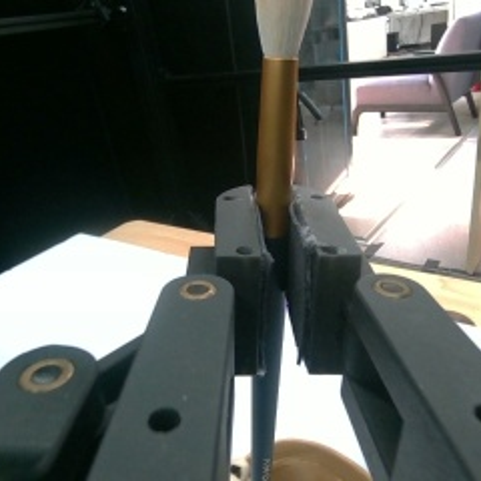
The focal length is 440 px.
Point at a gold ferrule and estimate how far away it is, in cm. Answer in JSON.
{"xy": [277, 115], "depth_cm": 10.1}
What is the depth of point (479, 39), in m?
3.00
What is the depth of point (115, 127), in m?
1.52
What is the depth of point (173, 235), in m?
0.68
